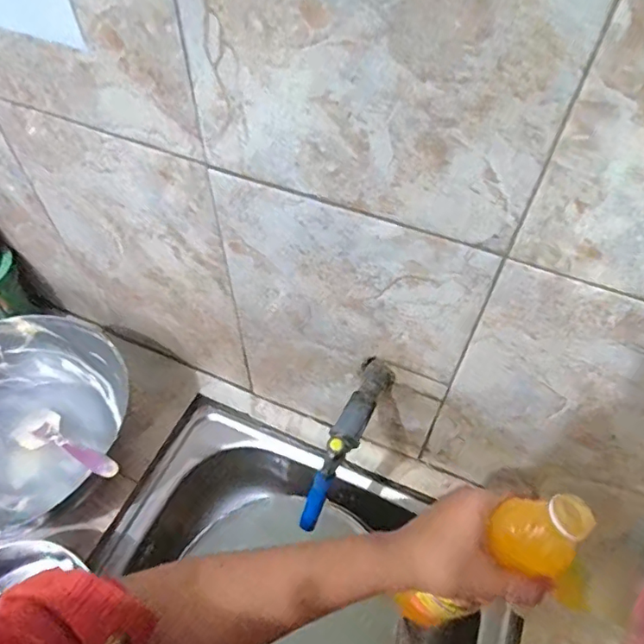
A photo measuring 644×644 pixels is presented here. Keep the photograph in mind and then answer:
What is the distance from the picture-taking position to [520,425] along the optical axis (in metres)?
0.53

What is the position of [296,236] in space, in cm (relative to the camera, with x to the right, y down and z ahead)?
(-2.2, -7.5, 45.1)

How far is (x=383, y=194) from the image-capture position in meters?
0.38

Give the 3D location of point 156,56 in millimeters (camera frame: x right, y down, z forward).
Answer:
(-120, -192, 375)

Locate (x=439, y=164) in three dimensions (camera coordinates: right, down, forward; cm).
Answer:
(7.8, -10.4, 34.1)

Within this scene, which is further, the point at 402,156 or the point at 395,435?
the point at 395,435

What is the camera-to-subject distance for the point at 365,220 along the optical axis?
410 mm

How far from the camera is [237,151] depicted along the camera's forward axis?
40.5 cm

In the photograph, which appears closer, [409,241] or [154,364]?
[409,241]

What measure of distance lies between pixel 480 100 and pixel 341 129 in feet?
0.31

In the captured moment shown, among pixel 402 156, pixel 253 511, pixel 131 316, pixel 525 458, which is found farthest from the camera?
pixel 131 316

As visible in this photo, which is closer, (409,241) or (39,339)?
(409,241)

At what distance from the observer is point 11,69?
1.484 ft

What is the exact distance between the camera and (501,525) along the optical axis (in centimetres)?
40.1

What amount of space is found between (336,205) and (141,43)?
7.16 inches

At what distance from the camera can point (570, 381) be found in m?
0.45

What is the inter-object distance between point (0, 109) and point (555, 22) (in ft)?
1.64

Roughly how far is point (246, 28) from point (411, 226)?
6.81 inches

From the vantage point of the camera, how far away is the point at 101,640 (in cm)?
29.3

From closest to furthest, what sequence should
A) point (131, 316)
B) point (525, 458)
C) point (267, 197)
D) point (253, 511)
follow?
point (267, 197)
point (525, 458)
point (253, 511)
point (131, 316)

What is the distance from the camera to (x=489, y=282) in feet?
1.32

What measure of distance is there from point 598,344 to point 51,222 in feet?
2.02

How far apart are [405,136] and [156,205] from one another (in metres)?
0.28
